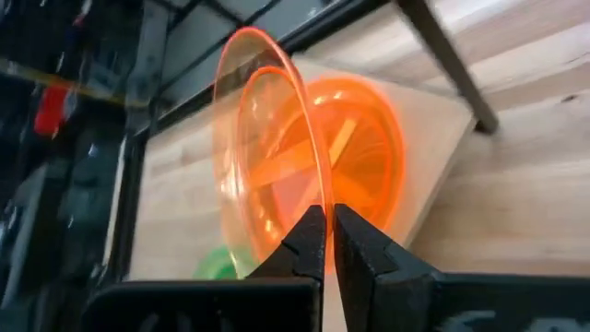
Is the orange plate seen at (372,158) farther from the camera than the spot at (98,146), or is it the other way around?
the spot at (98,146)

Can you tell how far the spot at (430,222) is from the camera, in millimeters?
235 mm

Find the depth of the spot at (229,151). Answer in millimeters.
192 mm

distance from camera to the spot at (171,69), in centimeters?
319.6 cm

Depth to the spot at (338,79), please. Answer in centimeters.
24.6 cm

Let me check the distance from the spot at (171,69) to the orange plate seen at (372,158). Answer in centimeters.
346.5 cm

